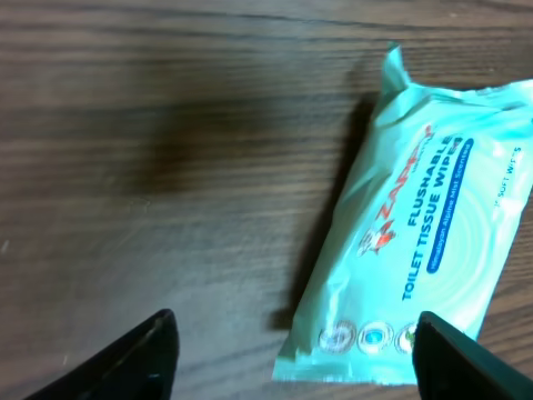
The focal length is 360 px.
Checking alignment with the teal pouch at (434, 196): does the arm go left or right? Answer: It's right for the teal pouch at (434, 196).
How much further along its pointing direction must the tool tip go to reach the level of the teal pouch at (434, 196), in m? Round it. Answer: 0.04 metres or so.
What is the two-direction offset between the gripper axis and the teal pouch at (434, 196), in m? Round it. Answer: The gripper should go 0.05 metres to the right and 0.02 metres up.
